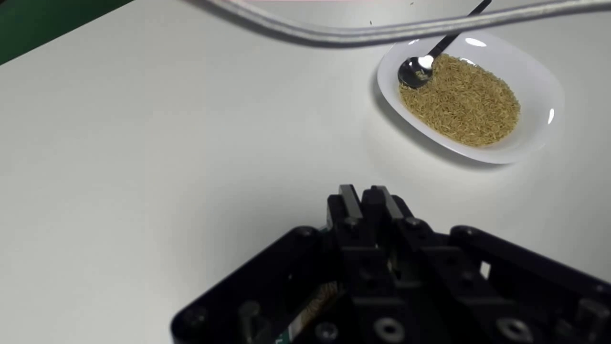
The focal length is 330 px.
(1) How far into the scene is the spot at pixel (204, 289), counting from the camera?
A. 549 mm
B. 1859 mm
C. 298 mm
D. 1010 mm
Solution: C. 298 mm
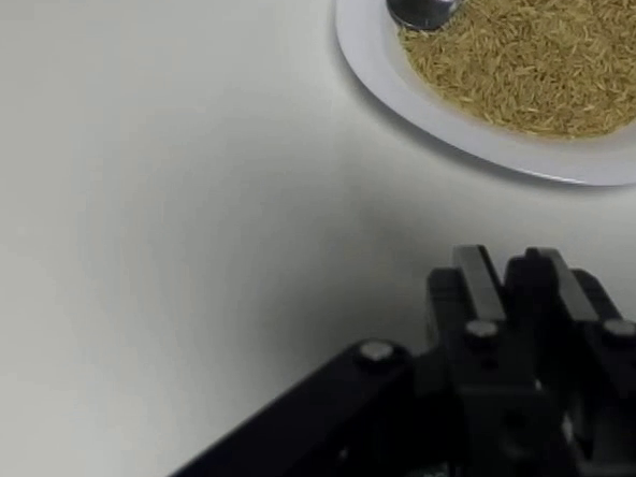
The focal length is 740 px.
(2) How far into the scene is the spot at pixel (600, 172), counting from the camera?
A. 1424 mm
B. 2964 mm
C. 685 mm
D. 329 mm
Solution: D. 329 mm
